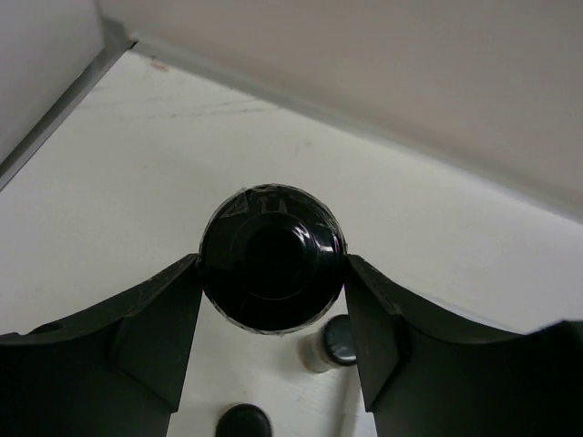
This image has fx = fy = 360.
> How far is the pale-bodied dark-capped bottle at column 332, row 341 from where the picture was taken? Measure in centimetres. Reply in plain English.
The distance between the lens and the pale-bodied dark-capped bottle at column 332, row 341 is 28.3 cm.
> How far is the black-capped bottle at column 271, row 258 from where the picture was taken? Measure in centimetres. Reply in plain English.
The distance between the lens and the black-capped bottle at column 271, row 258 is 12.5 cm.
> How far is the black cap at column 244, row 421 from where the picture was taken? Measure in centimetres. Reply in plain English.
The distance between the lens and the black cap at column 244, row 421 is 24.8 cm.
